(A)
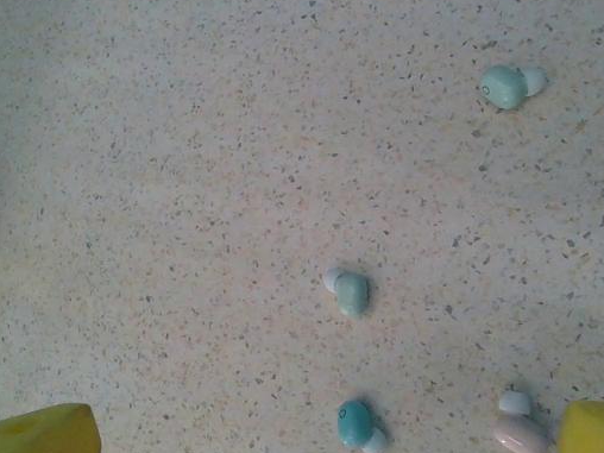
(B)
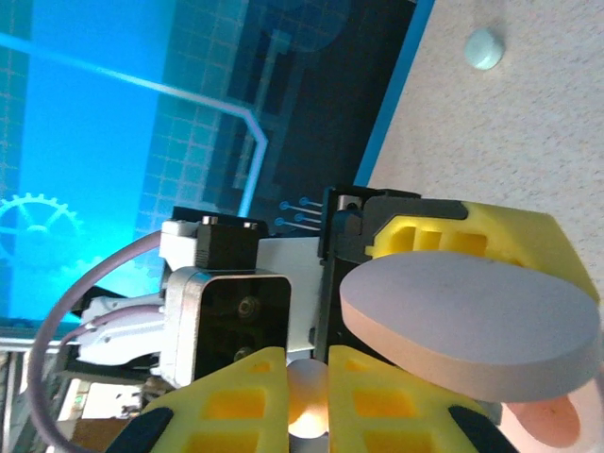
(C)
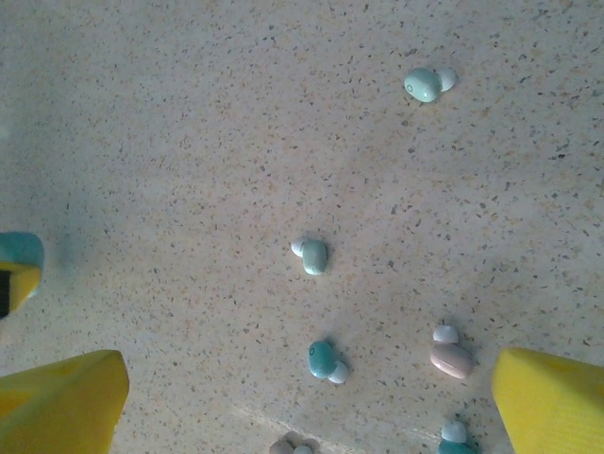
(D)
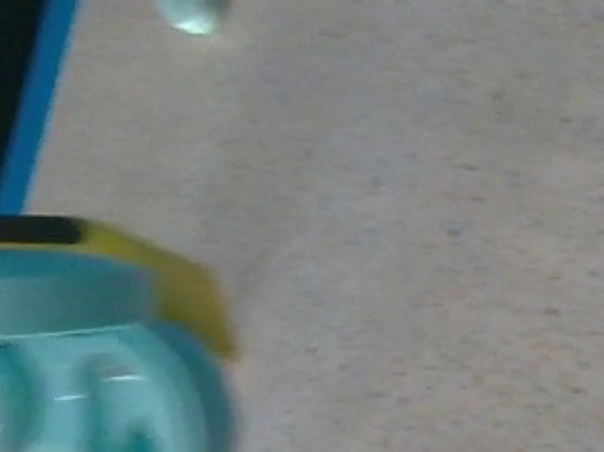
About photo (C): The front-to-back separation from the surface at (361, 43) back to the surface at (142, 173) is 7.7 centimetres.
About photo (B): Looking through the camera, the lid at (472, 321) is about 6.5 centimetres away.
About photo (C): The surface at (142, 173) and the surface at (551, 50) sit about 29.7 centimetres from each other.
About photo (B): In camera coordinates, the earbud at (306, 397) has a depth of 8.5 centimetres.
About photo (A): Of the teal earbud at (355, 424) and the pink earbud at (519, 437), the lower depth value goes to the pink earbud.
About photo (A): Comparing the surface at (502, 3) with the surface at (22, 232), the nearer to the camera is the surface at (502, 3).
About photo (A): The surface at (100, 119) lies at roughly 35.3 centimetres from the camera.
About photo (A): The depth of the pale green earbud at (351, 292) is 22.3 centimetres.
